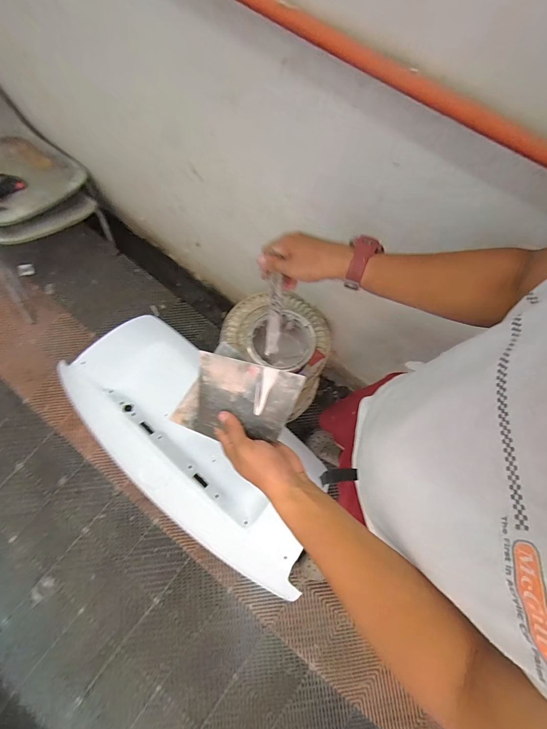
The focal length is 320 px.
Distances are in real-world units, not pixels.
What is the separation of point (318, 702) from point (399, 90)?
68.10 inches

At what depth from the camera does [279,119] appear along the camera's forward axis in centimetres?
51.0

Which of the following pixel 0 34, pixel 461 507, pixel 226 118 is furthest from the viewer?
pixel 0 34

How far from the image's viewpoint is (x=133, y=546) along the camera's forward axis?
1301 mm

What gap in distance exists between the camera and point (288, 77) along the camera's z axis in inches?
17.41

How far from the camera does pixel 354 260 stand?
17.63 inches

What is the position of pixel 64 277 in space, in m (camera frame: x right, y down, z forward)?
(-1.088, -0.452, 1.679)

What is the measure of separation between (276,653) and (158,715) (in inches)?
17.95

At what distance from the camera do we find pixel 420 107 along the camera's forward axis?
35.3 cm

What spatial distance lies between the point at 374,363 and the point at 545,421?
0.87 meters

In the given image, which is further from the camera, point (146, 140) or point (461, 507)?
point (146, 140)

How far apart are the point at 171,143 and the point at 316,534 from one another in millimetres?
889

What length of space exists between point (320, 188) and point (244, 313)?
47.7cm

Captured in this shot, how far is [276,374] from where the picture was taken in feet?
1.43

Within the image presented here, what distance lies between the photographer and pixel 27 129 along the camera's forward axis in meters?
1.34

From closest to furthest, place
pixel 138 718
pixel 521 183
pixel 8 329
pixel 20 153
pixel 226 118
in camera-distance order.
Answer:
pixel 521 183, pixel 226 118, pixel 138 718, pixel 20 153, pixel 8 329

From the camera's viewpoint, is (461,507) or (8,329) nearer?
(461,507)

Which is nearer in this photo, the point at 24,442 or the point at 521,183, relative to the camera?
the point at 521,183

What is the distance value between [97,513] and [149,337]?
32.18 inches

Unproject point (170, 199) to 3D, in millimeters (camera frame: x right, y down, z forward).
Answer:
(-336, -537, 1048)

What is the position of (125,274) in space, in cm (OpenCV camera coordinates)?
(-72.1, -44.0, 157.1)

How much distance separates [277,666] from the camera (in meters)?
1.20

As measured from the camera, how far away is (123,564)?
128.1 centimetres
